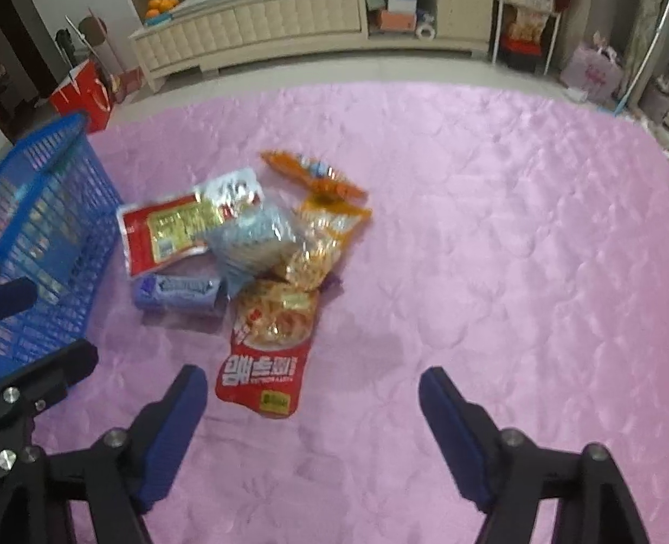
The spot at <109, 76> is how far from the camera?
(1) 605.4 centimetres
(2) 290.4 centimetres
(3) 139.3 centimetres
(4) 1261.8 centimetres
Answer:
3
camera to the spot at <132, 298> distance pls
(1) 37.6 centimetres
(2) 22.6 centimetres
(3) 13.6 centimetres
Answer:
2
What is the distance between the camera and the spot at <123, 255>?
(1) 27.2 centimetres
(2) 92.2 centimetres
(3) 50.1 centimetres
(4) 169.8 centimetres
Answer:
1
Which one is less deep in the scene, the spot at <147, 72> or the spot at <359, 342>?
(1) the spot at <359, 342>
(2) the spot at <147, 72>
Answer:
1
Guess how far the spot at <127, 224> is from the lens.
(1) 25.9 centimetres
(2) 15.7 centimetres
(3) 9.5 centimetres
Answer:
1
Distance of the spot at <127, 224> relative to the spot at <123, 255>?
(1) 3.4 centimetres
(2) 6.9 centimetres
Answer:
1
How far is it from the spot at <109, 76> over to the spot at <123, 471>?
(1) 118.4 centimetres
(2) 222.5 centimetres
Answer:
2
